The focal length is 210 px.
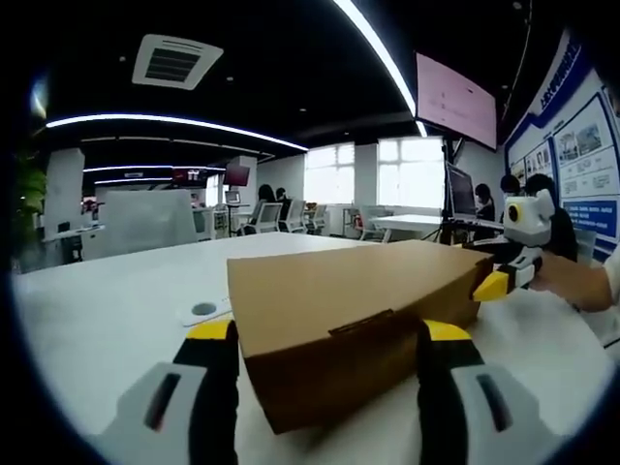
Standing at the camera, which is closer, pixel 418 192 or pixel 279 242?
pixel 279 242

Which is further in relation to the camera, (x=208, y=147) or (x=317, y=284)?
(x=208, y=147)

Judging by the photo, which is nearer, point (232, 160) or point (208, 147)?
point (208, 147)

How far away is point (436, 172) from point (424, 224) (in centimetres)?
306.1

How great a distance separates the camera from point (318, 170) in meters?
5.709

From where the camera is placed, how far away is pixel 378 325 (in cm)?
9.8

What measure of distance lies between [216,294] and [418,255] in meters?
0.310

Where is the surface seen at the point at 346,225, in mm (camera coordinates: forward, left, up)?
(5335, -587, 254)

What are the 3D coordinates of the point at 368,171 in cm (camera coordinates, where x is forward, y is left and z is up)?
(500.7, -115.1, 162.2)

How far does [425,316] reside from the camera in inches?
4.90

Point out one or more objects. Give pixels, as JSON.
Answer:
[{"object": "table", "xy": [87, 310]}]

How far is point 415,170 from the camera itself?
4.369 metres

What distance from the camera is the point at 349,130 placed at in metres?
4.287

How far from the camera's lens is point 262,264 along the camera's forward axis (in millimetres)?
192

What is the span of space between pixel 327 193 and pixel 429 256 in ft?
18.216

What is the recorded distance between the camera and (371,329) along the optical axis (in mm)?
96

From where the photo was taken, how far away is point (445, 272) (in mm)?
160

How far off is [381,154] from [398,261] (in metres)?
5.218
